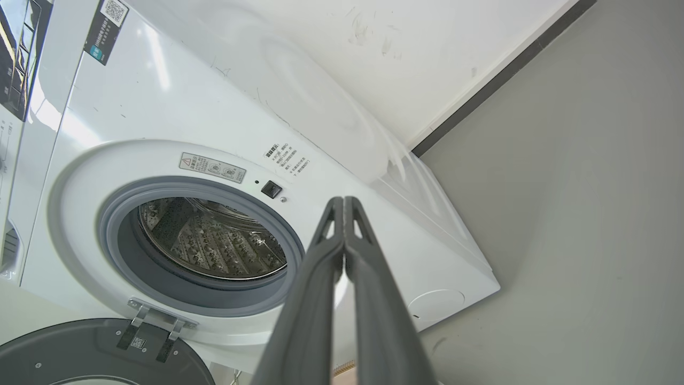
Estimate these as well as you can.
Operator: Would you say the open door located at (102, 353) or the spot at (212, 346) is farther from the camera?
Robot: The spot at (212, 346).
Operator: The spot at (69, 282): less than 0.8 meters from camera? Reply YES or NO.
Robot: YES.
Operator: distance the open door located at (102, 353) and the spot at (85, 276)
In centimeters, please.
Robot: Around 14.3 centimeters.
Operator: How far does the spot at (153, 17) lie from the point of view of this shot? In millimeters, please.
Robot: Around 249 millimeters.
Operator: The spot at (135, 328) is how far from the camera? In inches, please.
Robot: Around 19.6 inches.
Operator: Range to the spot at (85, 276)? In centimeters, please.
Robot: Around 46.6 centimeters.
